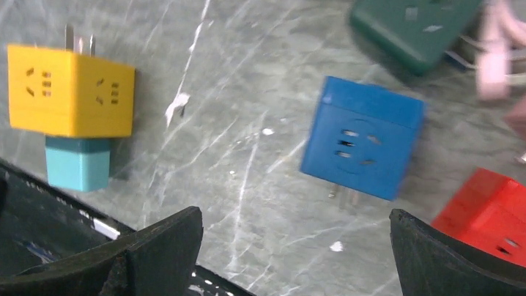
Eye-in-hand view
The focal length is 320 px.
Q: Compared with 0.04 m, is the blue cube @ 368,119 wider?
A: Yes.
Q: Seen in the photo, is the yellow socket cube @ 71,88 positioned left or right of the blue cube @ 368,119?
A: Left.
